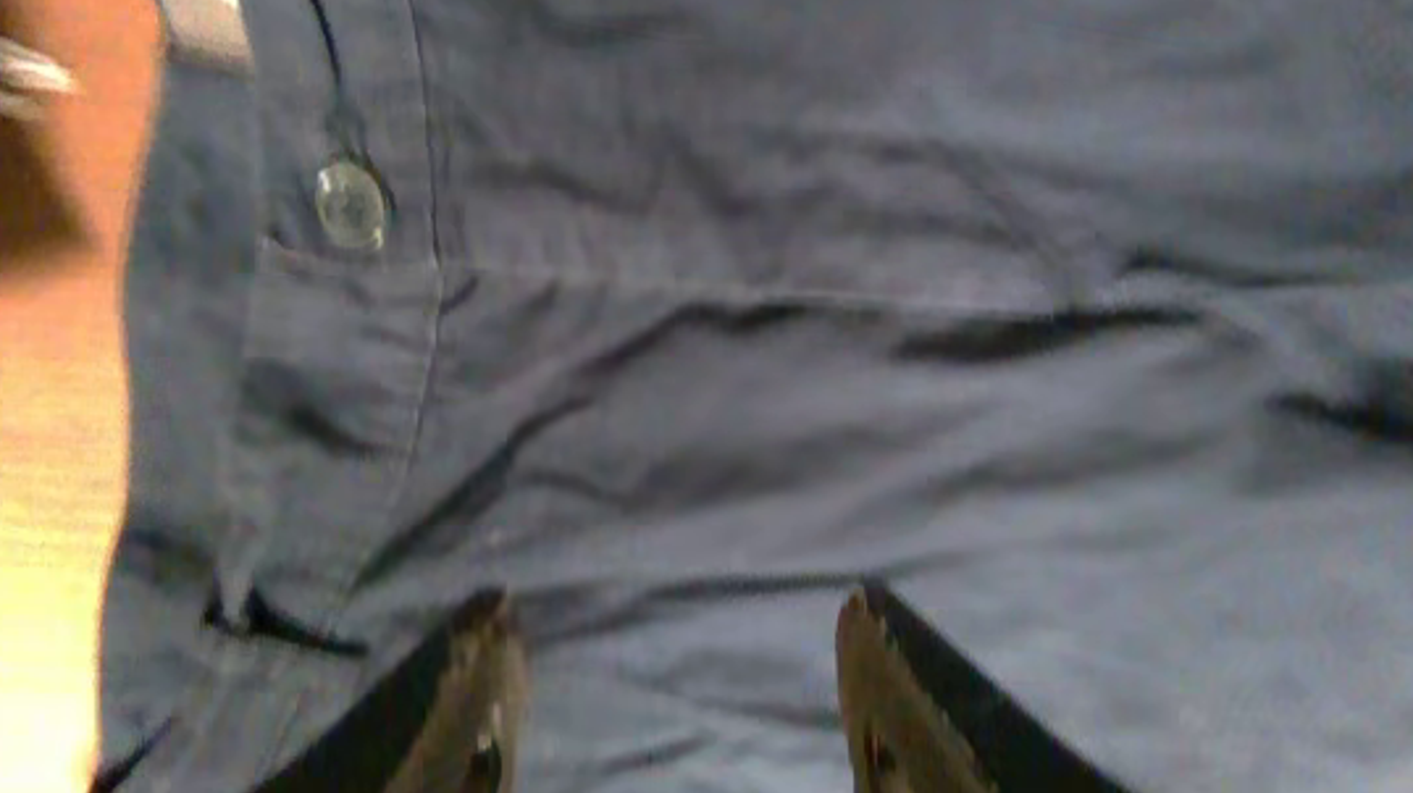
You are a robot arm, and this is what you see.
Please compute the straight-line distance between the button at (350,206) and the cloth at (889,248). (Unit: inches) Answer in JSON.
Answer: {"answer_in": 4.9}
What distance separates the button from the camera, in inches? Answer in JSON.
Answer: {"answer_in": 7.4}
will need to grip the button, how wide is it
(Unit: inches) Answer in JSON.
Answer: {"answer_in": 0.6}
